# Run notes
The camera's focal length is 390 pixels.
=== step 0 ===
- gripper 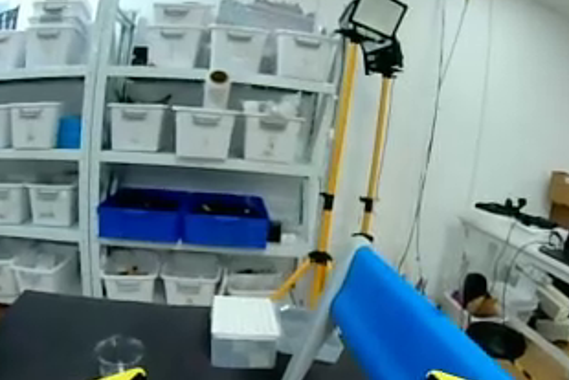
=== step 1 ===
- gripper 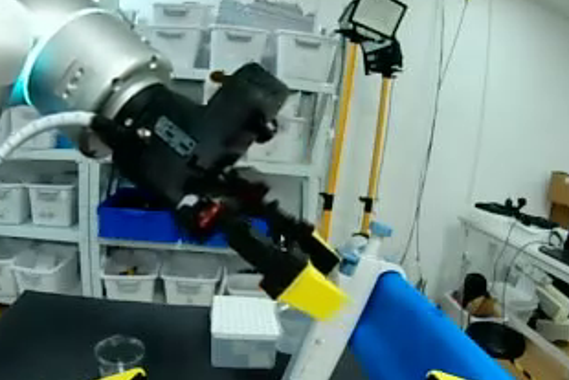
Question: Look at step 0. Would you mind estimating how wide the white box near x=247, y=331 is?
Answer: 105 millimetres

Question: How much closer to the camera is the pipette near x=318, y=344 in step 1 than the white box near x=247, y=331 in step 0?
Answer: 284 millimetres

